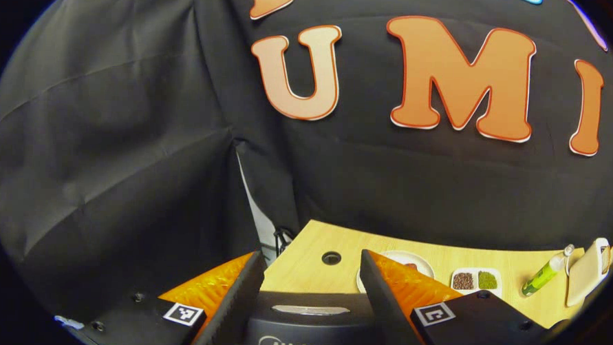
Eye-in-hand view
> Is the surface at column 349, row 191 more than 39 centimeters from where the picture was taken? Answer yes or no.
Yes
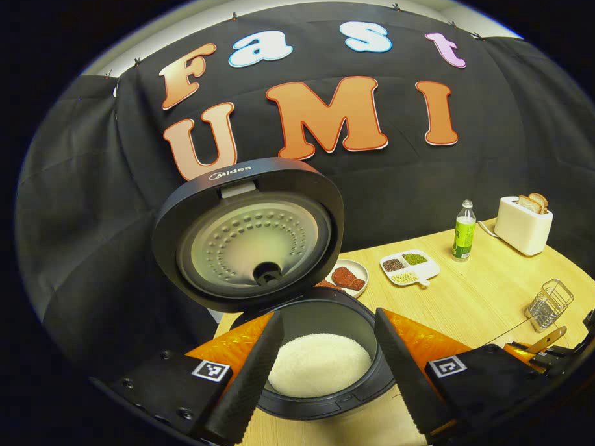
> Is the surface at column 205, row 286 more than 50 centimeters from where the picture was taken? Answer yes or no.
No
